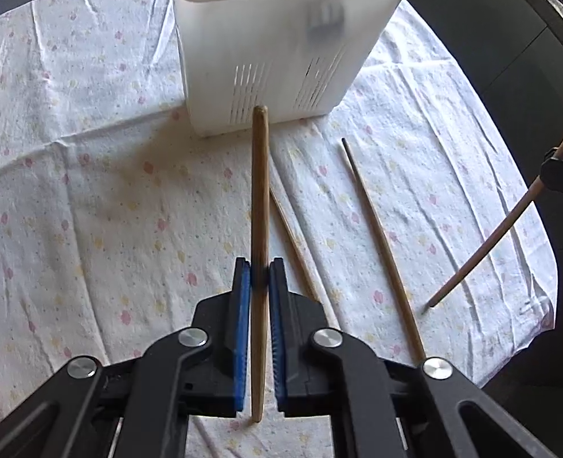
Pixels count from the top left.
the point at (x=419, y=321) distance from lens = 289 mm
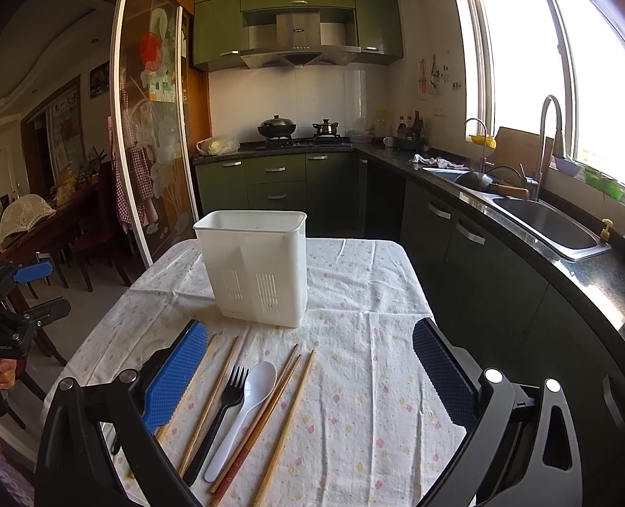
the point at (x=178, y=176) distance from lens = 1565 mm
